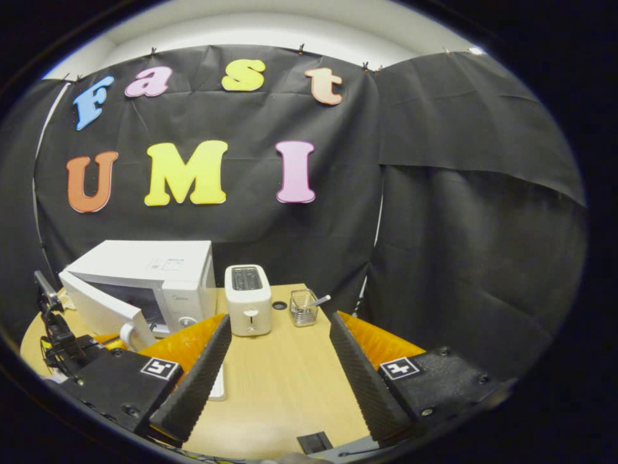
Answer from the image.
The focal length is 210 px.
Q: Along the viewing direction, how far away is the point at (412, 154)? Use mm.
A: 725 mm
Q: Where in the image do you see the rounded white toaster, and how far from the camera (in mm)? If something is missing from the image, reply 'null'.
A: (248, 299), 482 mm
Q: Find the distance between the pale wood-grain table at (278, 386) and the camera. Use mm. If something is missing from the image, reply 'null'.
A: 346 mm
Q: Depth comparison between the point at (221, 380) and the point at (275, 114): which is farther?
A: the point at (275, 114)
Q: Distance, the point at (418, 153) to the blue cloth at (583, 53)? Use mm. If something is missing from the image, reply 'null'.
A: null
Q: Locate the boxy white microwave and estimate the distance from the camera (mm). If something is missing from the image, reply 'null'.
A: (152, 283), 341 mm
